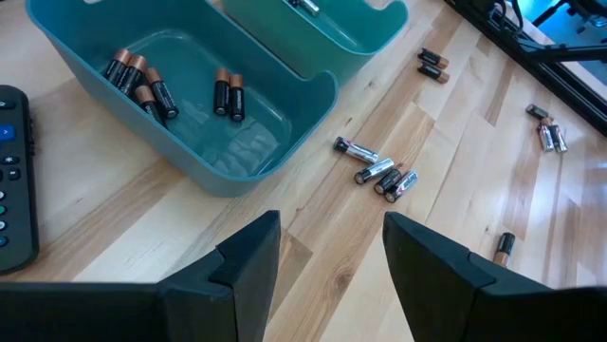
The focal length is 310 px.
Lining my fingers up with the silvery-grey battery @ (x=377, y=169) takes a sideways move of 6.6 centimeters to the right.
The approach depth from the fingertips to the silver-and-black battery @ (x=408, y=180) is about 22.0 centimeters.
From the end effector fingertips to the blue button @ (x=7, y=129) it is 24.7 centimeters.
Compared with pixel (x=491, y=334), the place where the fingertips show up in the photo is higher.
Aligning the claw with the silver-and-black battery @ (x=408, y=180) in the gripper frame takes 10.2 centimeters to the right and 6.7 centimeters down.
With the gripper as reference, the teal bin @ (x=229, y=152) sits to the left.
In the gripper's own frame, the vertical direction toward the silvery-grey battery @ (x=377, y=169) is down.
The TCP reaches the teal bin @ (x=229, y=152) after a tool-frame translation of 8.3 centimeters to the left, 2.3 centimeters down and 17.9 centimeters forward.
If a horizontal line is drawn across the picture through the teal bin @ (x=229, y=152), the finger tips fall below it.
